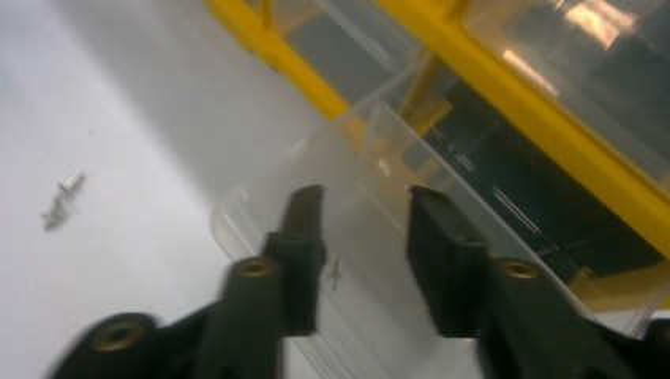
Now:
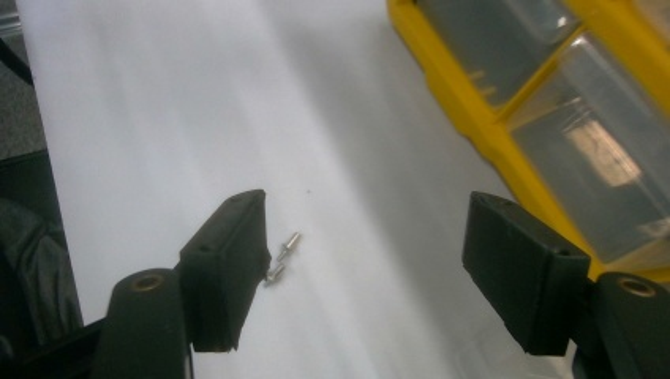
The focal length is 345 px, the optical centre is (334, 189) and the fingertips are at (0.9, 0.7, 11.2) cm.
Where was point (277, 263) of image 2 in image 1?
[53, 202]
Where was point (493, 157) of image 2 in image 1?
[272, 61]
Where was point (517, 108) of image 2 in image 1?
[269, 2]
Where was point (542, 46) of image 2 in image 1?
out of view
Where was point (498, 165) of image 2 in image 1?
[279, 68]
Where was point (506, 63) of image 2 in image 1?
out of view
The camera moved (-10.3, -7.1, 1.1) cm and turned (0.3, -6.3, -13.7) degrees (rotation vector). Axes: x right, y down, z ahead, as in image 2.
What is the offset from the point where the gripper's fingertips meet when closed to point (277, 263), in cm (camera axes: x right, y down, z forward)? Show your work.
Same point in image 1: (53, 202)
Lens distortion: small
With the camera's turn undone = (53, 202) rotated by (-0.3, 6.3, 13.7) degrees = (115, 145)
Disparity in x = 115 - 277 = -162 px
Pixels from centre = 115 - 334 = -219 px
Depth = (focal length * move right - pixels from centre * move ahead) / disparity = (345 * (-10.3) - (-219) * 1.1) / (-162) = (-3553.5 - (-240.9)) / (-162) = -3312.6 / (-162) = 20.4 cm
Right of the camera = (x - centre x) * depth / focal length = (277 - 334) * 20.4 / 345 = -3.4 cm
Down from the camera = (y - centre y) * depth / focal length = (263 - 189) * 20.4 / 345 = 4.4 cm
From the fingertips = (right, down, depth) - fingertips = (-3.4, 4.4, 20.4) - (0.9, 0.7, 11.2) = (-4.3, 3.7, 9.2) cm
Is that point where the fingertips would close? no
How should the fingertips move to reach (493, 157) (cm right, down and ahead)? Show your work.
Same point in image 1: (272, 61)
Lens distortion: small
With the camera's turn undone = (272, 61) rotated by (-0.3, 6.3, 13.7) degrees = (342, 58)
Disparity in x = 342 - 493 = -151 px
Pixels from centre = 342 - 334 = 8 px
Depth = (focal length * move right - pixels from centre * move ahead) / disparity = (345 * (-10.3) - 8 * 1.1) / (-151) = (-3553.5 - 8.8) / (-151) = -3562.3 / (-151) = 23.6 cm
Right of the camera = (x - centre x) * depth / focal length = (493 - 334) * 23.6 / 345 = 10.9 cm
Down from the camera = (y - centre y) * depth / focal length = (157 - 189) * 23.6 / 345 = -2.2 cm
From the fingertips = (right, down, depth) - fingertips = (10.9, -2.2, 23.6) - (0.9, 0.7, 11.2) = (10.0, -2.9, 12.4) cm
Is that point where the fingertips would close? no
